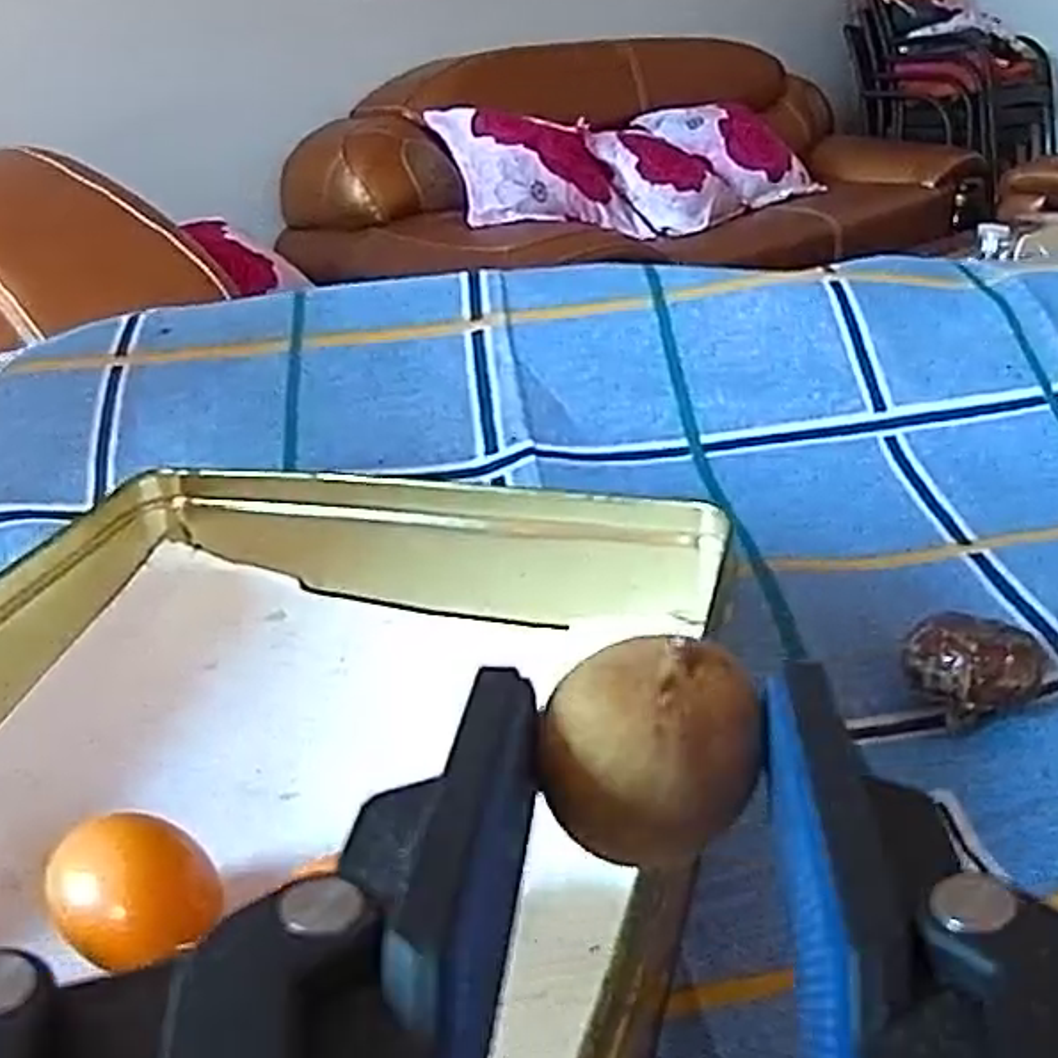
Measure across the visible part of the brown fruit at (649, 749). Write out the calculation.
Actual size ≈ 2.5 cm
Edge pixels: (649, 635), (649, 870)
Size in the image = 870 - 635 = 235 px
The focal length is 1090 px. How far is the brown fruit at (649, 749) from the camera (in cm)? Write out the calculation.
Depth = focal length · actual size / size in the image = 1090 · 2.5 / 235 = 11.6 cm
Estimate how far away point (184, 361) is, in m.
0.42
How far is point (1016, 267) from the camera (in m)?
0.50
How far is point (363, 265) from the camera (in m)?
2.36
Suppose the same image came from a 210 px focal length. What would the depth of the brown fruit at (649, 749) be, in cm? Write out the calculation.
Depth = focal length · actual size / size in the image = 210 · 2.5 / 235 = 2.2 cm
